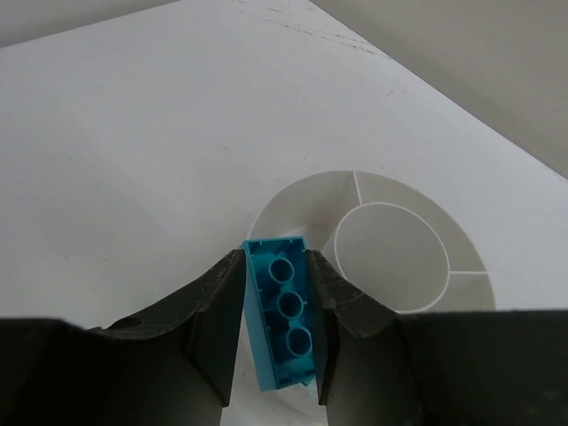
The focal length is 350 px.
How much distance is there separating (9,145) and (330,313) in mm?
360

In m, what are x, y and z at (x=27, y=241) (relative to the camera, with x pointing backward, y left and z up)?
(-0.267, 0.202, -0.019)

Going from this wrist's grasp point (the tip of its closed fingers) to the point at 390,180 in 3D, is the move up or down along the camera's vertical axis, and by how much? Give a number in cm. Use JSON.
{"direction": "up", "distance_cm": 4.2}

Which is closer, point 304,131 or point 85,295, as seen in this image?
point 85,295

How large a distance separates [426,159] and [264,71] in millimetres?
219

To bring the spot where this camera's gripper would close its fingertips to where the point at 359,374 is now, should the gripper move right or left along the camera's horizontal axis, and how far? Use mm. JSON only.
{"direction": "right", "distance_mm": 18}

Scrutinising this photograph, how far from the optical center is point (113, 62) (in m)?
0.39

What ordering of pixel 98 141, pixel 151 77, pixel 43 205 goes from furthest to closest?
1. pixel 151 77
2. pixel 98 141
3. pixel 43 205

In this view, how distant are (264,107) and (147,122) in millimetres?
125

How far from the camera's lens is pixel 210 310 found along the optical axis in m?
0.09

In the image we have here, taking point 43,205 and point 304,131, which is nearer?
point 43,205

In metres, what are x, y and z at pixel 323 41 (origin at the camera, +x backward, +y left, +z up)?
(-0.483, -0.052, 0.247)

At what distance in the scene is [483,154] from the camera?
411 millimetres

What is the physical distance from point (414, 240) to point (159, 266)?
0.628 ft

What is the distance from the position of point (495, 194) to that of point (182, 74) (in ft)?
1.24

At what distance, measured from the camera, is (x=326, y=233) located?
292 mm

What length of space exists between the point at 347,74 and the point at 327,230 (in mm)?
259

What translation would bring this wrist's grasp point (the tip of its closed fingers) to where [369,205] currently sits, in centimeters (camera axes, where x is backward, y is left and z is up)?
(-4.1, -5.1, 2.3)

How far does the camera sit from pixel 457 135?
1.386 ft

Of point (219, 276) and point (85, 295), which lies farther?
point (85, 295)

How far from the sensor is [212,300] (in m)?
0.09

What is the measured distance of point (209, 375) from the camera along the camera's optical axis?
3.51 inches

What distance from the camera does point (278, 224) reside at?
0.24 meters

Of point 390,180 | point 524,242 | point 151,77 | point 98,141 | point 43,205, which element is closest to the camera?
point 390,180

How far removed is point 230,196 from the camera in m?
0.32

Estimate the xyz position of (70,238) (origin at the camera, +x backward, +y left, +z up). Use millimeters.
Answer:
(-274, 172, -16)

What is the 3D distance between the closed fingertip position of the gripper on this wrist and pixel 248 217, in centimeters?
16.5
